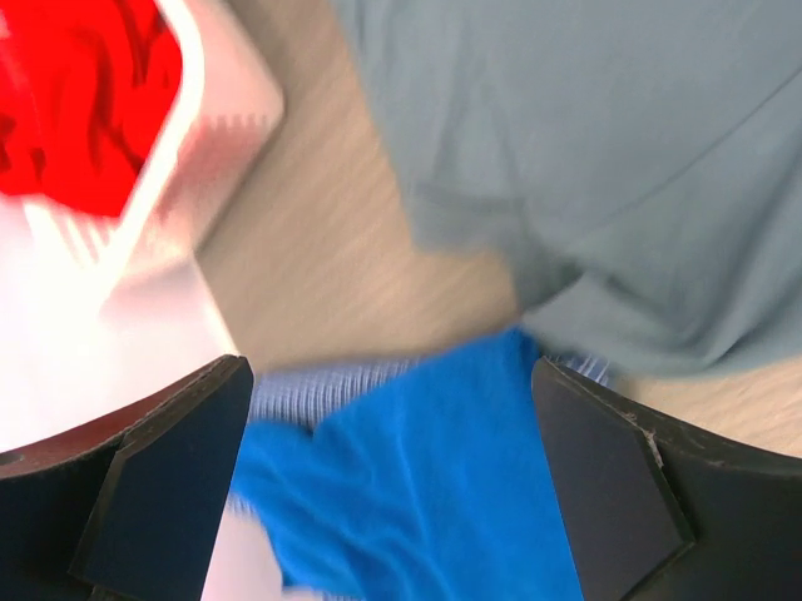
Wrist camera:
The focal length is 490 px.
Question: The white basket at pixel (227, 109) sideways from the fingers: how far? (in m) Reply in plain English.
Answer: I need to move sideways to line up with the white basket at pixel (227, 109), and the move is 0.106 metres left.

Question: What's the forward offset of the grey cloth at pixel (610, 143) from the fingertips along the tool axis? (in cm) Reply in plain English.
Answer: The forward offset of the grey cloth at pixel (610, 143) from the gripper's fingertips along the tool axis is 13.5 centimetres.

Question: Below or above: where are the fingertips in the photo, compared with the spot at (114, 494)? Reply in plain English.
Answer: In the photo, the fingertips are above the spot at (114, 494).

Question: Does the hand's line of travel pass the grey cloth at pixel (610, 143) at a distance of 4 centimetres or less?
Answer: no

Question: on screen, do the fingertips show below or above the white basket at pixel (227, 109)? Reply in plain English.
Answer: The fingertips appear below the white basket at pixel (227, 109) in the frame.

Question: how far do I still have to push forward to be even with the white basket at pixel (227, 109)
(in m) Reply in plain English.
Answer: Ignoring sideways offset, the white basket at pixel (227, 109) is ahead of the fingertips along the tool axis by 0.214 metres.

